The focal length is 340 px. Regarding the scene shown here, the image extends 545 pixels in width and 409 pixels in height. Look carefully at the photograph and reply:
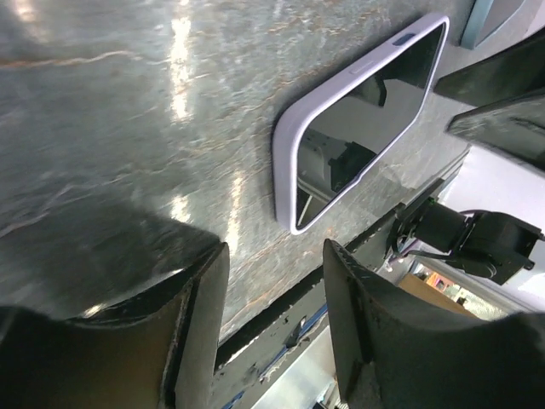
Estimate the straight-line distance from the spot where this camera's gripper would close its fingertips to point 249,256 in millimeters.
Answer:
29

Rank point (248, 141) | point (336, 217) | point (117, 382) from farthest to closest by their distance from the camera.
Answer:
point (336, 217), point (248, 141), point (117, 382)

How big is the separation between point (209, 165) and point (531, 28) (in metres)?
0.68

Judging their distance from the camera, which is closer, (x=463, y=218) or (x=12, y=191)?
(x=12, y=191)

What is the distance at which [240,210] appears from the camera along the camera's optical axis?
14.8 centimetres

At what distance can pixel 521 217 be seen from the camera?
0.70m

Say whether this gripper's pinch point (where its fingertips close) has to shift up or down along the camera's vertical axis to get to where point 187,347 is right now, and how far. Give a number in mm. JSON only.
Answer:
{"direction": "down", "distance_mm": 17}

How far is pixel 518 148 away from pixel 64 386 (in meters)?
0.27

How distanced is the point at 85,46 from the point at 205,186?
0.06 meters

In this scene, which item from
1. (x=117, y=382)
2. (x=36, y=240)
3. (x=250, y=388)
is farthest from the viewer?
(x=250, y=388)

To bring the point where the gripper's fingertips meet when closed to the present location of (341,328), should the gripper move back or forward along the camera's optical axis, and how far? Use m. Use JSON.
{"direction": "back", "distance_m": 0.044}

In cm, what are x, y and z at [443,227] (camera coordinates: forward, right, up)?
(46.6, 23.3, -3.0)

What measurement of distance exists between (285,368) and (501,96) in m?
0.32

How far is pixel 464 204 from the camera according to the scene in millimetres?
762

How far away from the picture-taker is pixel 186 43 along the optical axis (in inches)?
3.50

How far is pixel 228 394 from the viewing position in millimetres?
246

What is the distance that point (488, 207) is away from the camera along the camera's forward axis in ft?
2.41

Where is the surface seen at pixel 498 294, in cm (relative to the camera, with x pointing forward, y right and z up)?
(74.7, 50.0, -20.0)

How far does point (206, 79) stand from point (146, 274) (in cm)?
7.1

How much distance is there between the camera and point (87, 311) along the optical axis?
4.22 inches

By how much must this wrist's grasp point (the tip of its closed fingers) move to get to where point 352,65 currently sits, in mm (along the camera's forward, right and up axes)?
(6, 37, 84)

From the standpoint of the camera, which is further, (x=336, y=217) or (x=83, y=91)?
(x=336, y=217)

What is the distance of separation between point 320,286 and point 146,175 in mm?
236

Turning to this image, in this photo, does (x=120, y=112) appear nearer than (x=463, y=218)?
Yes

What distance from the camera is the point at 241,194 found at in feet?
0.47

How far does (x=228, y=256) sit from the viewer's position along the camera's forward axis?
15.0 cm

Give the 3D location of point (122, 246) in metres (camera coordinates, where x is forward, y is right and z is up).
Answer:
(0.106, -0.049, -0.013)
